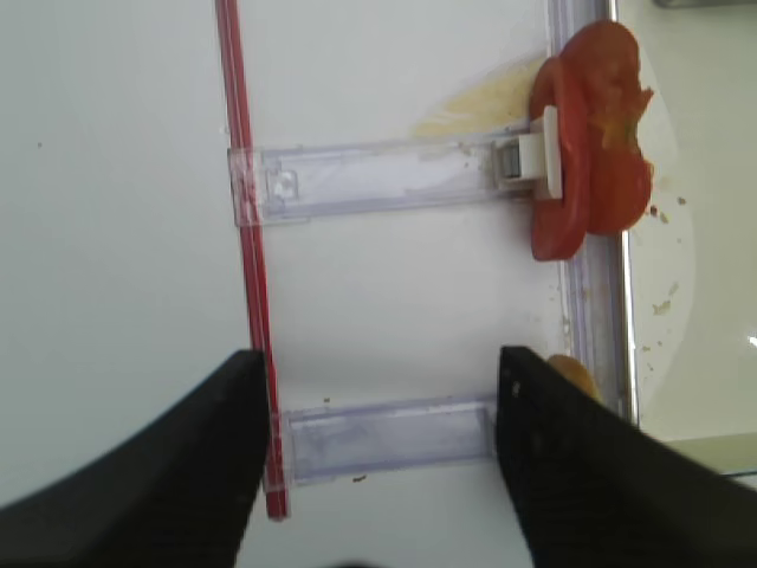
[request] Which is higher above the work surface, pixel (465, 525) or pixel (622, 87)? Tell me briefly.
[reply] Pixel (622, 87) is higher.
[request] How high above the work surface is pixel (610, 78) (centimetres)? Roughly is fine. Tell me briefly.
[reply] It's 5 cm up.
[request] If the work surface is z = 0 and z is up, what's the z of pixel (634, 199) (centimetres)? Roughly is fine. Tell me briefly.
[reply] It's 6 cm up.
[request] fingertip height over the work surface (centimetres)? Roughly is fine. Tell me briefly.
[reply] The drop is 18 cm.
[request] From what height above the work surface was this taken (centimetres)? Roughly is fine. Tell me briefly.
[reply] The camera is at 30 cm.
